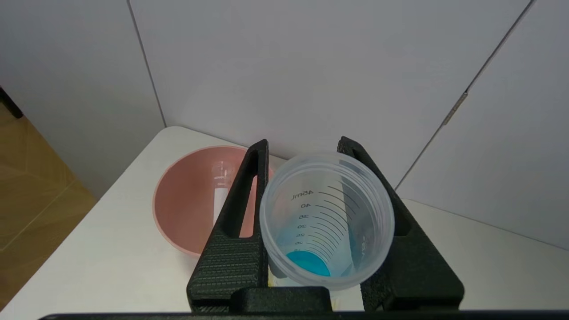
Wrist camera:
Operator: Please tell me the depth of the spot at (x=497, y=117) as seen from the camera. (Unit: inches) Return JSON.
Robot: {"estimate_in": 12.1}
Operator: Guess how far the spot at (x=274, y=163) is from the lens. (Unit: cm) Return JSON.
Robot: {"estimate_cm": 46.8}
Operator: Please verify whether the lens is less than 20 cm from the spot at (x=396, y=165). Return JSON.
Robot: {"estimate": false}
